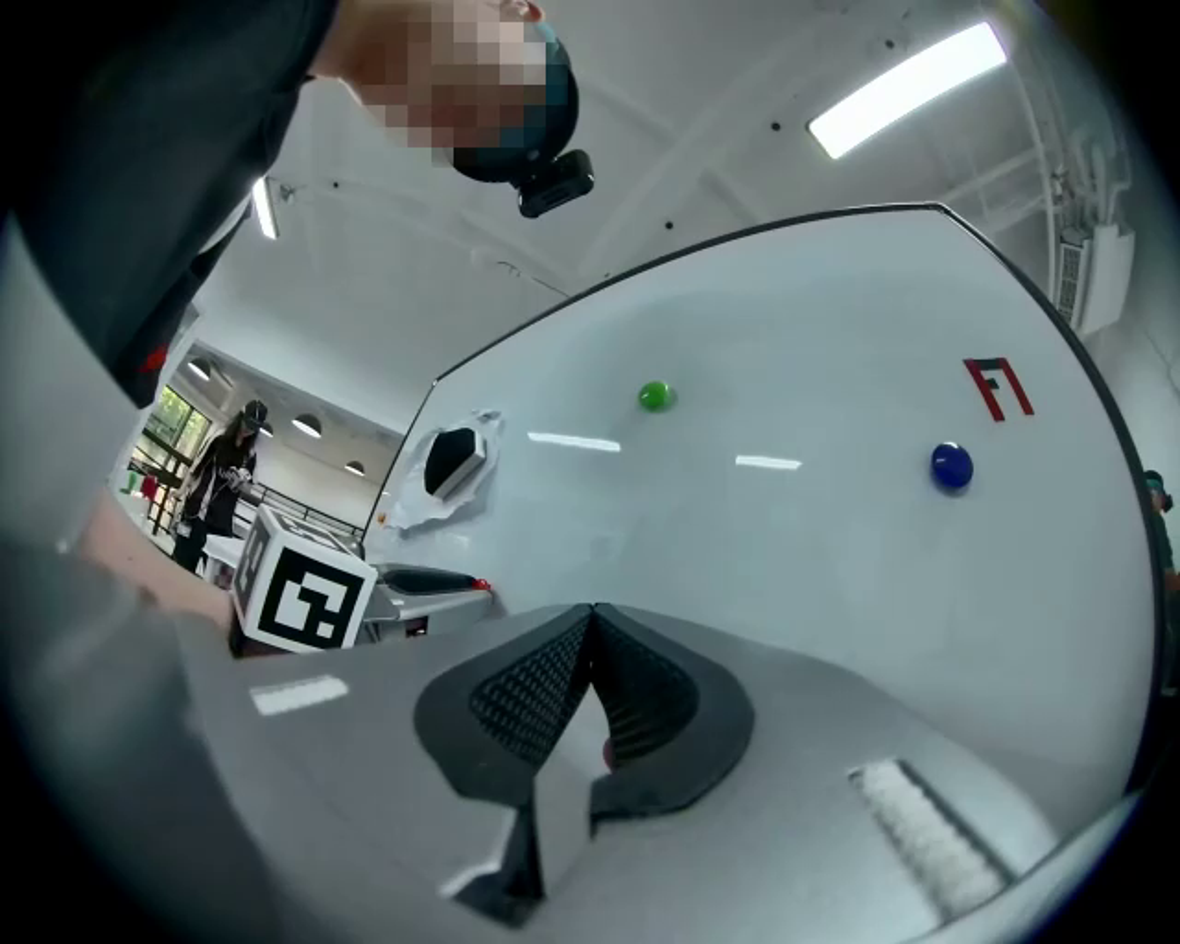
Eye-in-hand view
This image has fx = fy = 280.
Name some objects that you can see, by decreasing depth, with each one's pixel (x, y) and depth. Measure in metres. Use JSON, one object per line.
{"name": "black whiteboard eraser", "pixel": [456, 454], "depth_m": 0.376}
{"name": "green round magnet", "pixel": [655, 397], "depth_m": 0.247}

